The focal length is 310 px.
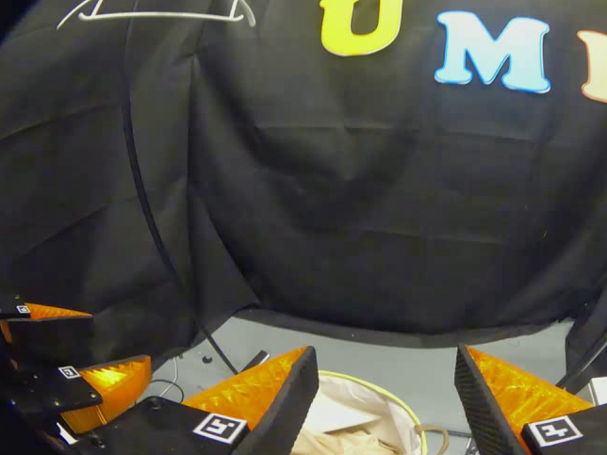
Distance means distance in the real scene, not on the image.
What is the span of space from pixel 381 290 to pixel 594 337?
3.077 feet

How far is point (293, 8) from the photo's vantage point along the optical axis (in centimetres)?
76.7

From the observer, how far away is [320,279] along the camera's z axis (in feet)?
3.53

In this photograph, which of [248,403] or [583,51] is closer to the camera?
[248,403]

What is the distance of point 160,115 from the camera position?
913mm

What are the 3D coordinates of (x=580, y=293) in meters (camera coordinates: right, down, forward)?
(1.094, 0.326, 0.815)

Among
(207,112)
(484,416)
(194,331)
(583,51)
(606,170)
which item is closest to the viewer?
(484,416)

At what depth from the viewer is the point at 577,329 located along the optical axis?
0.83 meters

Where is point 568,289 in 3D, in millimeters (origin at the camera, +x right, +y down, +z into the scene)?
(997, 290, 806)

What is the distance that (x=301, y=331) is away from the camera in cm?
121.4

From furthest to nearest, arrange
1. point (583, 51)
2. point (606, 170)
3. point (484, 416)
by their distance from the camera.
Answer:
point (606, 170)
point (583, 51)
point (484, 416)

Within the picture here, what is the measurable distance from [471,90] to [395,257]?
647 mm

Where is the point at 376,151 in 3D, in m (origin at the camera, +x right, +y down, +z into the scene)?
(0.204, -0.253, 0.833)

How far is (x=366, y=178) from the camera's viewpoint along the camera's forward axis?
2.864ft

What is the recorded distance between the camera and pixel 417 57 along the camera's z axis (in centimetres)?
69.6

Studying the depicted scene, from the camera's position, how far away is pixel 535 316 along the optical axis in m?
0.93

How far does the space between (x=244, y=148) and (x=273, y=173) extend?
5.71 inches

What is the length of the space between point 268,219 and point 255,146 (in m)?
0.27

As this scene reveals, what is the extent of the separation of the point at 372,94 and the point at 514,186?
0.53 metres

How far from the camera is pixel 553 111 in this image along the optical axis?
1.914ft

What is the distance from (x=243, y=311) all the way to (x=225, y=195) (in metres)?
0.59

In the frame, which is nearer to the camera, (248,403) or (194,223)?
(248,403)
